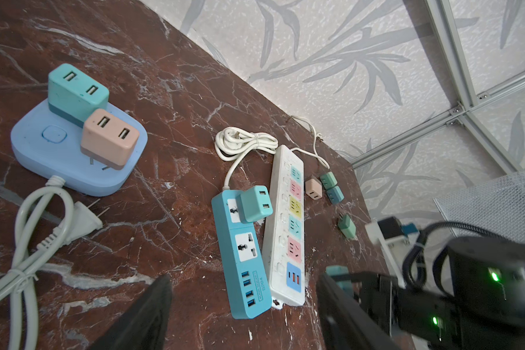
1. To tow the teal plug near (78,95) closer to the centre of the photo, which side of it should the rope be tied to, right or left?
Right.
2. To push the teal plug off the farther of the photo's left and right edges, which side of it do I poke, left or right?
Left.
